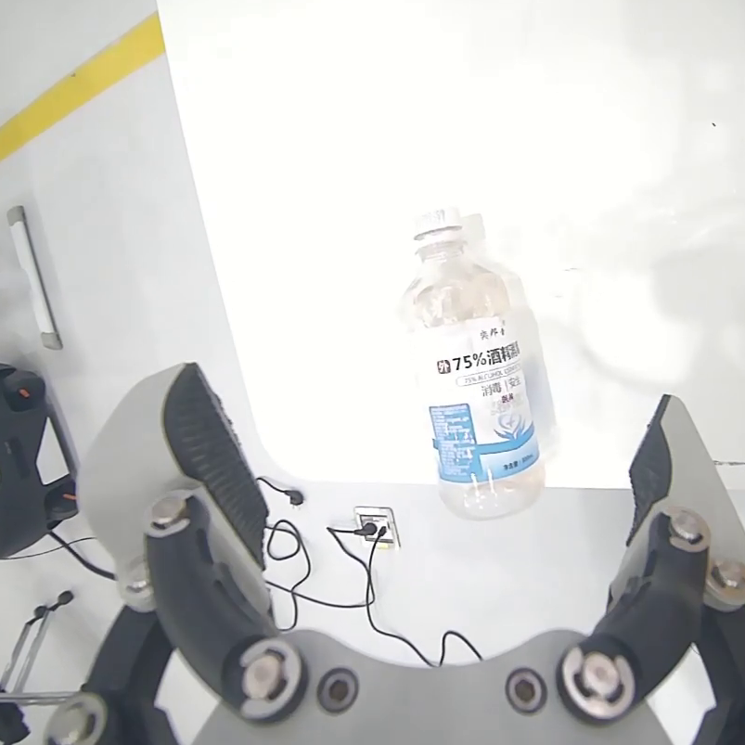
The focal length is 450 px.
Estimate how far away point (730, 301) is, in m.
0.24
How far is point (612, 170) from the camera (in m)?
0.24
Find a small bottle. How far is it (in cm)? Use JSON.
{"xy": [473, 450], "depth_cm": 25.2}
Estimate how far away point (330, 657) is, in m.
0.06
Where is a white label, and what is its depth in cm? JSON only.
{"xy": [473, 382], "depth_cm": 24.8}
